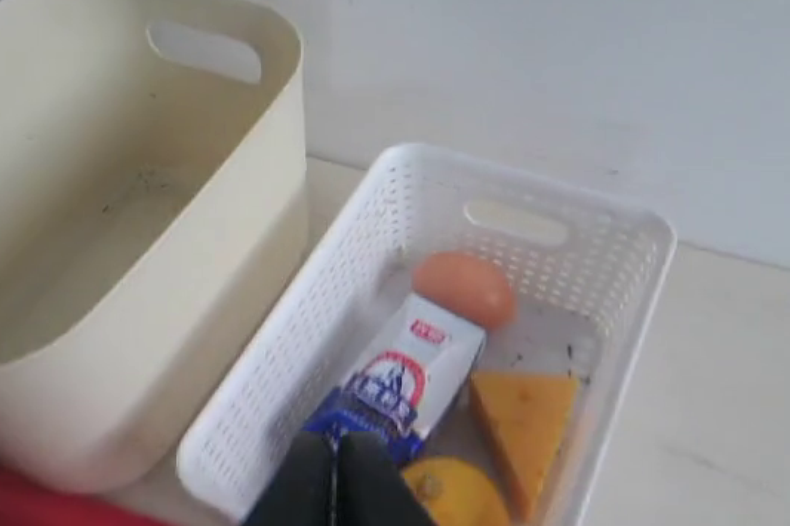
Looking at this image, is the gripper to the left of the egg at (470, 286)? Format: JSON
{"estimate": true}
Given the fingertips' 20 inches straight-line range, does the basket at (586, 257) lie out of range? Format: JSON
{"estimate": false}
